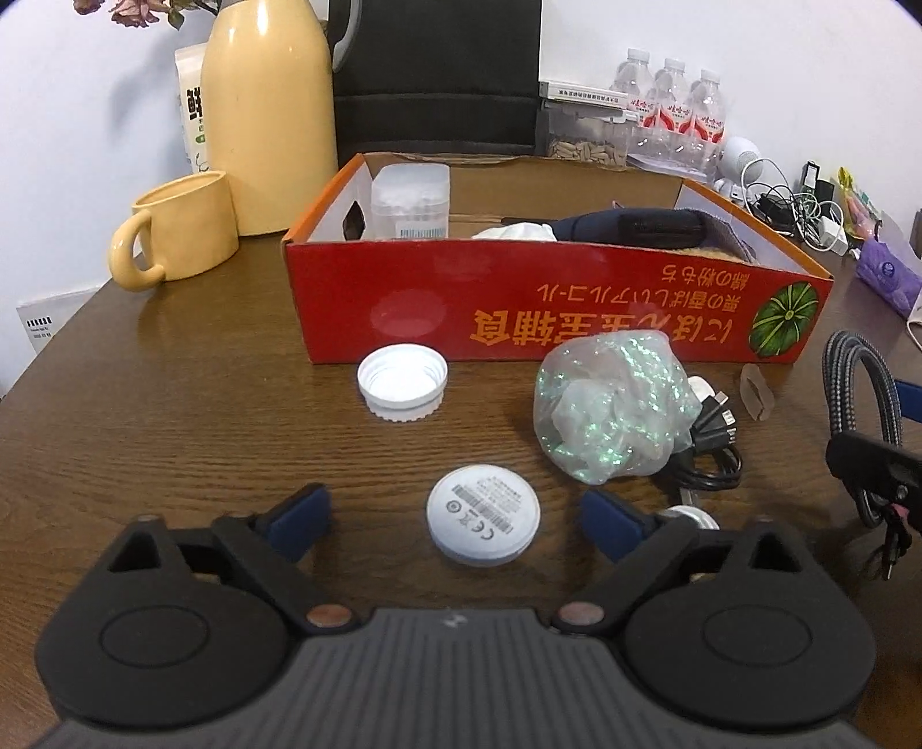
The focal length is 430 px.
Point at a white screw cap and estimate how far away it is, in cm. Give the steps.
Pixel: (402, 384)
Edge pixels: (357, 383), (446, 383)
Apparent span = 446 - 357 = 89 px
Actual span: about 4.0 cm
Depth = focal length * actual span / apparent span = 430 * 4.0 / 89 = 19.3 cm
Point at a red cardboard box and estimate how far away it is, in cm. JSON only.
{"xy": [548, 306], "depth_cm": 20.1}
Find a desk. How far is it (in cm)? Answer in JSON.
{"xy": [173, 415], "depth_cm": 19.1}
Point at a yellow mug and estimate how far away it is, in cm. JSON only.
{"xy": [179, 231], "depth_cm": 28.7}
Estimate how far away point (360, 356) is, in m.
0.22
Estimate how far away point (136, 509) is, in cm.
14.6
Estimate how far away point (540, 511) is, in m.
0.15
